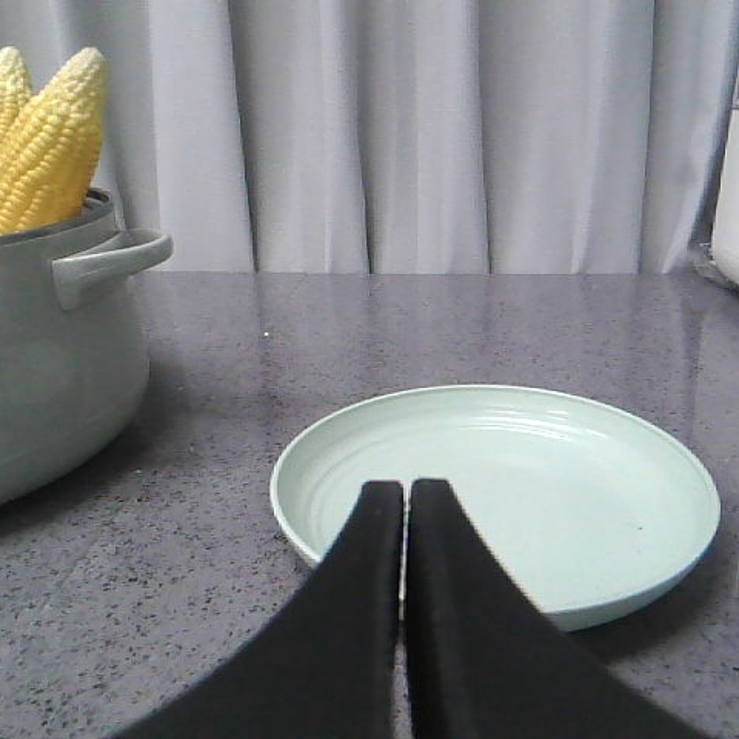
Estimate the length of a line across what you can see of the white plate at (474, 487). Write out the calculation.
Physical size ≈ 19.4 cm
Edge pixels: (293, 440), (704, 547)
Apparent size = sqrt((704 - 293)^2 + (547 - 440)^2) = 425 px
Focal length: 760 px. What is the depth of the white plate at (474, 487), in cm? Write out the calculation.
Depth = focal length * physical size / apparent size = 760 * 19.4 / 425 = 34.7 cm
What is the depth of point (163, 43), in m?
0.75
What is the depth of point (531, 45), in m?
0.74
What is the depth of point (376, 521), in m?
0.10
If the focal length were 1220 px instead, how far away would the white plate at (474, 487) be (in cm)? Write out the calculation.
Depth = focal length * physical size / apparent size = 1220 * 19.4 / 425 = 55.7 cm
